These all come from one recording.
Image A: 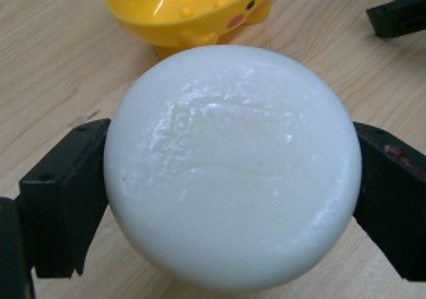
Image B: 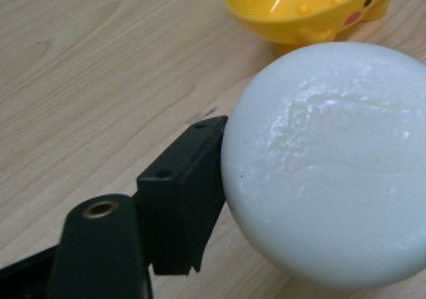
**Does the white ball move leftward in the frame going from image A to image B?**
No

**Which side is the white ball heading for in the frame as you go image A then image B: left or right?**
Right

